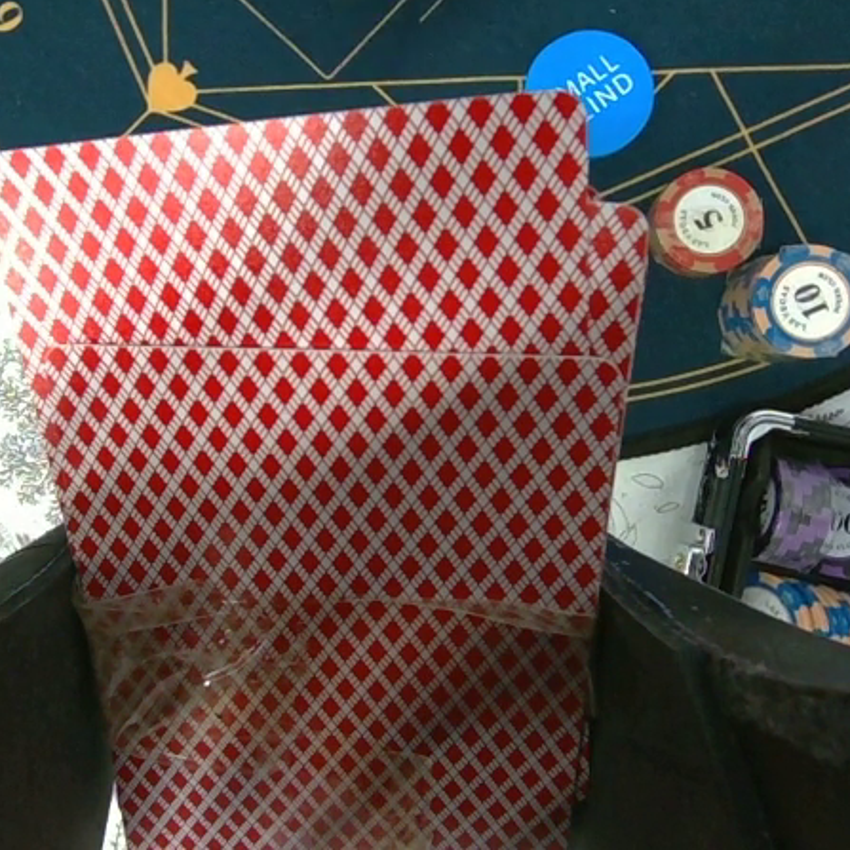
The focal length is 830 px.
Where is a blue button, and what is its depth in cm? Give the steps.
Position in the image: (586, 65)
Endpoints: (555, 40), (640, 130)
Span in pixels = √((640 − 555)² + (130 − 40)²) = 124 px
True span ≈ 4.9 cm
Depth = focal length × true span / span in pixels = 830 × 4.9 / 124 = 32.8 cm
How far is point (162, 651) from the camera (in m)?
0.08
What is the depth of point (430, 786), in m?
0.05
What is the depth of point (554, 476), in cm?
9.1
